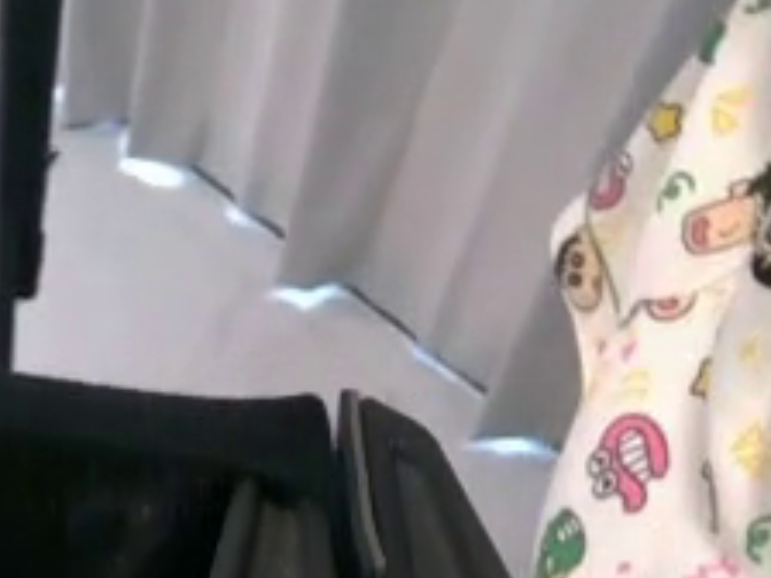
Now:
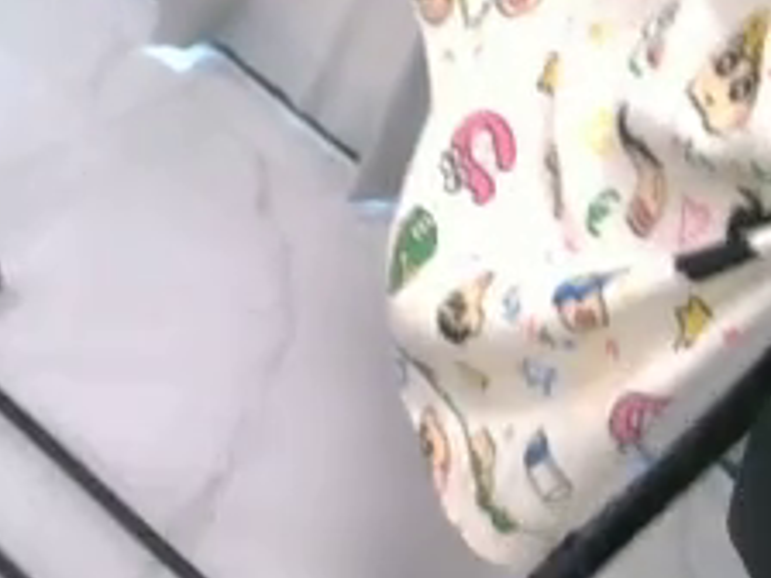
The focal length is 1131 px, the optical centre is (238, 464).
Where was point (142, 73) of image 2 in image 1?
[271, 315]
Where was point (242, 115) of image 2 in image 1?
[371, 355]
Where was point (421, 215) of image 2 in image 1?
[568, 517]
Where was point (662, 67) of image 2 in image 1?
out of view
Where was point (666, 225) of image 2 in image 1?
out of view
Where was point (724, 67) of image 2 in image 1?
out of view
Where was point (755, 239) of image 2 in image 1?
out of view
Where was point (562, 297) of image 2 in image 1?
out of view
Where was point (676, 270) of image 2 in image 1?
out of view
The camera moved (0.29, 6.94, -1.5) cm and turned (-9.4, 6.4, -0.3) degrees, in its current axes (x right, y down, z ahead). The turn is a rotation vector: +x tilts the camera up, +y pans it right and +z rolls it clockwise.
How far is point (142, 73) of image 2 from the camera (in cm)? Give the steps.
Same point in image 1: (271, 315)
Lens distortion: small
With the camera's turn undone = (271, 315) rotated by (9.4, -6.4, 0.3) degrees = (144, 119)
Shift in y = 119 − 73 = 46 px
Pixels from centre = 119 − 464 = -345 px
Depth = (focal length × move down − pixels from centre × move ahead) / shift = (1131 × 6.94 − (-345) × (-1.5)) / 46 = (7849.14 − 517.5) / 46 = 7331.64 / 46 = 159.4 cm
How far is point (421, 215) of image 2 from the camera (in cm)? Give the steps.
Same point in image 1: (568, 517)
Lens distortion: small
With the camera's turn undone = (568, 517) rotated by (9.4, -6.4, 0.3) degrees = (436, 333)
Shift in y = 333 − 215 = 118 px
Pixels from centre = 333 − 464 = -131 px
Depth = (focal length × move down − pixels from centre × move ahead) / shift = (1131 × 6.94 − (-131) × (-1.5)) / 118 = (7849.14 − 196.5) / 118 = 7652.64 / 118 = 64.9 cm
